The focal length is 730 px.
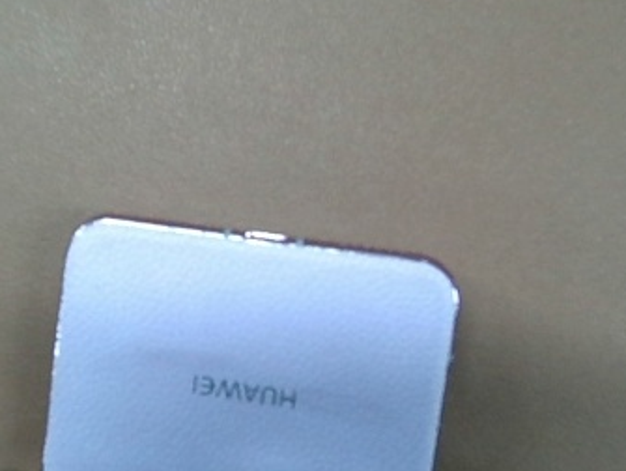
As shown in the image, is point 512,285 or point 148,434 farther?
point 512,285

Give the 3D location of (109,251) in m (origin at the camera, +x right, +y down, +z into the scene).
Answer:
(-0.038, 0.003, 0.133)

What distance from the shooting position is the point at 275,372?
0.443ft

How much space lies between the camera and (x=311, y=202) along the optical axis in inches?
6.02

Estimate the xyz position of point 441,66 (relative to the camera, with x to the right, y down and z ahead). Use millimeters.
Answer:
(27, -36, 154)

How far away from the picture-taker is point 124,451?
134 millimetres

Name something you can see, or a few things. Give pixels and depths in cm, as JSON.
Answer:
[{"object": "pale lavender-white squarish phone", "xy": [240, 440], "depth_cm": 13.5}]

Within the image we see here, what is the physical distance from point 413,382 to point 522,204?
1.83 inches

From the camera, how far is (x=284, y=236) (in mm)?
153

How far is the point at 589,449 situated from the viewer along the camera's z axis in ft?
0.520

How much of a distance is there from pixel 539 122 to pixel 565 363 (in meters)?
0.052

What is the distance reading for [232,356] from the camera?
134 mm

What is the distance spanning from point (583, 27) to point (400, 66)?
0.040 m

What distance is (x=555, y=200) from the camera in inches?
6.15

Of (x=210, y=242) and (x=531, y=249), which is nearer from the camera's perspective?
(x=210, y=242)

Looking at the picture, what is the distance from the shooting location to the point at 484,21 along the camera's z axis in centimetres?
15.4

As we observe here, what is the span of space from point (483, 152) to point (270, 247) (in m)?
0.052
